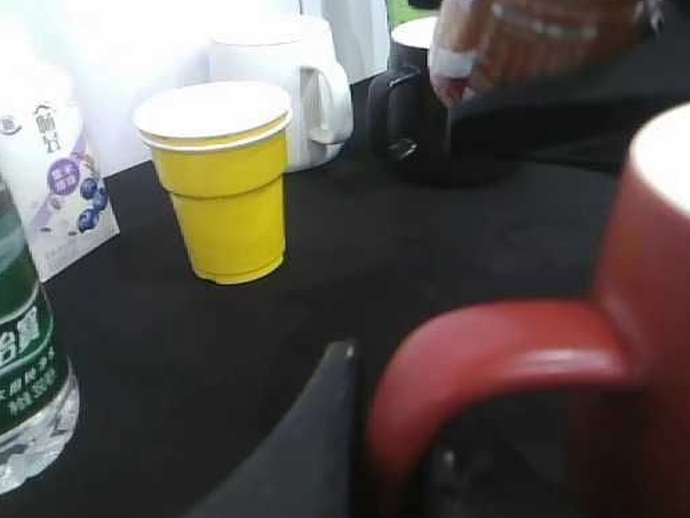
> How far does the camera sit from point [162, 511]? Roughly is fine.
0.22 m
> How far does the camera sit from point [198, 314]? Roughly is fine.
0.31 m
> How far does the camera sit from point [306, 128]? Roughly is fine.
0.43 m
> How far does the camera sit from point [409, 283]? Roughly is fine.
0.31 m
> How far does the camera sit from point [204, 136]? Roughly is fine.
0.28 m
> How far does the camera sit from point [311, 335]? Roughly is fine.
0.29 m
